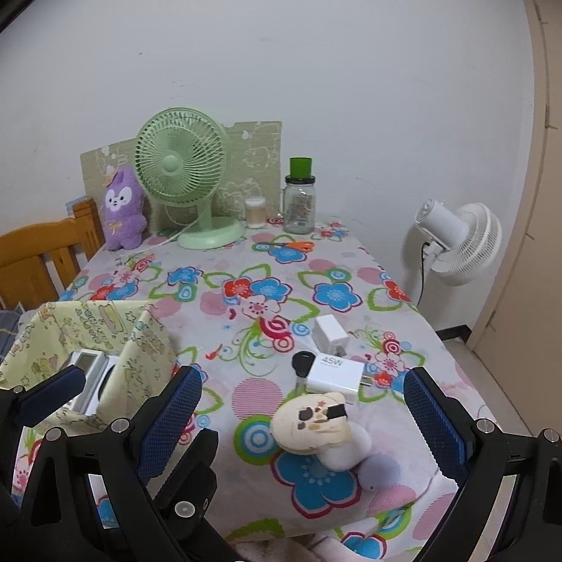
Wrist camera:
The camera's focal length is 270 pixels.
1. If a robot told to pick up whichever of the green-lidded jar near column 300, row 192 or the purple plush toy near column 125, row 225 is on the right grabbed the wrong one, which did it grab?
The purple plush toy.
2. If the green-lidded jar near column 300, row 192 drifted to the right in the image, would it gain clearance from the green fan near column 180, row 158?
Yes.
